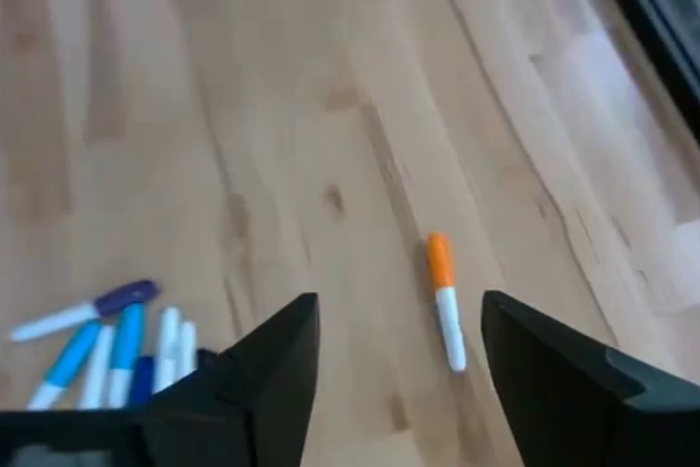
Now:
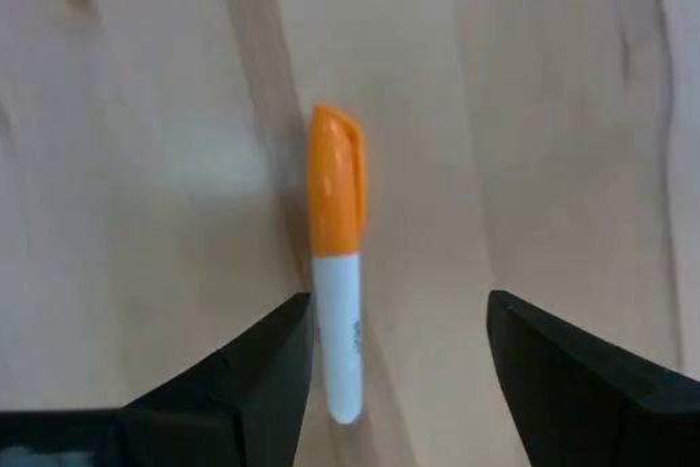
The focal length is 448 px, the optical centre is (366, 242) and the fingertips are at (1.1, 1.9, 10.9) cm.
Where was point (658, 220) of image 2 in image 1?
[578, 269]
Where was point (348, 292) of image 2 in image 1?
[451, 303]
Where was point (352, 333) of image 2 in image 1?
[457, 323]
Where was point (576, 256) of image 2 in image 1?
[549, 286]
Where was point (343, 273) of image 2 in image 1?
[447, 295]
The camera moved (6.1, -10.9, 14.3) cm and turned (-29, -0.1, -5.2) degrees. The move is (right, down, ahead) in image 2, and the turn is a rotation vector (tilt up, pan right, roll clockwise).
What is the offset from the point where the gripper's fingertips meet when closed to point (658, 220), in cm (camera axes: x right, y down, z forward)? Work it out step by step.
Match in image 1: (578, 269)
Lens distortion: small
Corrected for the turn = (578, 269) rotated by (29, 0.1, 5.2) degrees = (606, 51)
Disparity in y = 51 - 220 = -169 px
Pixels from centre = 51 - 242 = -191 px
Depth = (focal length * move down - pixels from centre * move ahead) / disparity = (448 * (-10.9) - (-191) * 14.3) / (-169) = (-4883.2 - (-2731.3)) / (-169) = -2151.9 / (-169) = 12.7 cm
Right of the camera = (x - centre x) * depth / focal length = (658 - 366) * 12.7 / 448 = 8.3 cm
Down from the camera = (y - centre y) * depth / focal length = (220 - 242) * 12.7 / 448 = -0.6 cm
From the fingertips = (right, down, depth) - fingertips = (8.3, -0.6, 12.7) - (1.1, 1.9, 10.9) = (7.2, -2.5, 1.8) cm
Between the fingers? no
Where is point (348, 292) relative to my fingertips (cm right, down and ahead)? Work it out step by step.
Match in image 1: (451, 303)
Lens distortion: small
Corrected for the turn = (451, 303) rotated by (29, 0.1, 5.2) degrees = (461, 76)
Disparity in y = 76 - 292 = -216 px
Pixels from centre = 76 - 242 = -166 px
Depth = (focal length * move down - pixels from centre * move ahead) / disparity = (448 * (-10.9) - (-166) * 14.3) / (-216) = (-4883.2 - (-2373.8)) / (-216) = -2509.4 / (-216) = 11.6 cm
Right of the camera = (x - centre x) * depth / focal length = (348 - 366) * 11.6 / 448 = -0.5 cm
Down from the camera = (y - centre y) * depth / focal length = (292 - 242) * 11.6 / 448 = 1.3 cm
From the fingertips = (right, down, depth) - fingertips = (-0.5, 1.3, 11.6) - (1.1, 1.9, 10.9) = (-1.6, -0.6, 0.7) cm
Between the fingers? maybe
